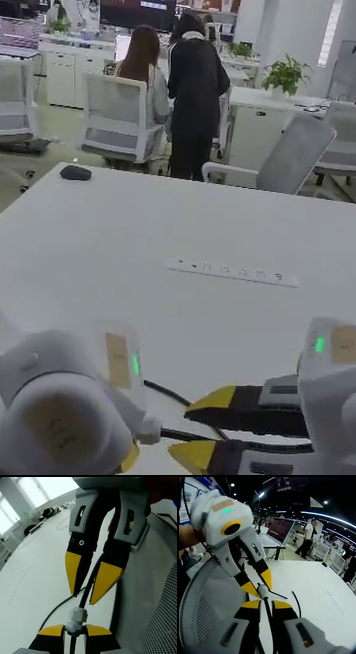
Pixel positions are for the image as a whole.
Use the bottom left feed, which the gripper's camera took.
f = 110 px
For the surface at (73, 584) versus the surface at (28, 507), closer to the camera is the surface at (73, 584).
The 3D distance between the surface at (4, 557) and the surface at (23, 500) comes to 5.5 ft.
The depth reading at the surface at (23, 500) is 6.5 ft.
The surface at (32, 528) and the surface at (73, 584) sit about 5.3 ft from each other.
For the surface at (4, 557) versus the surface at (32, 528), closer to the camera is the surface at (32, 528).
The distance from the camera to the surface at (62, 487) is 6.0 ft.
